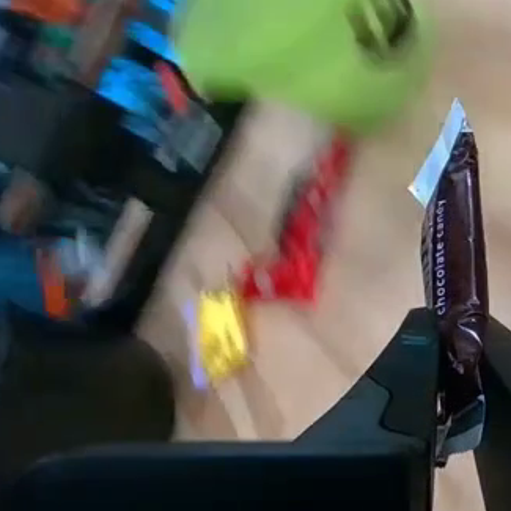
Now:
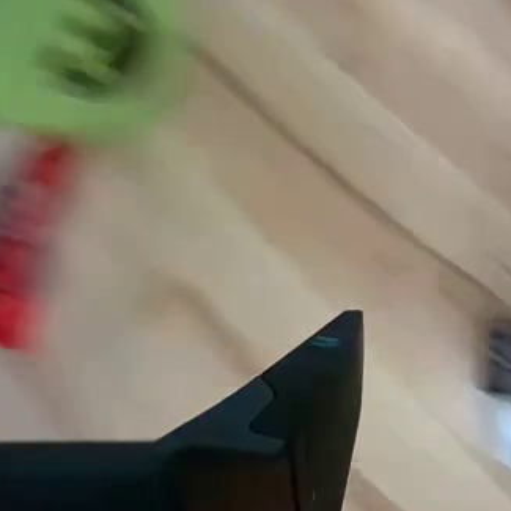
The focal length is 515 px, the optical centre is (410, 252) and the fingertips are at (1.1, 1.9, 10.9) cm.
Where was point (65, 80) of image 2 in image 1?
[360, 48]
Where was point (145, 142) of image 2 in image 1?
[406, 113]
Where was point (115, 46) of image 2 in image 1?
[391, 22]
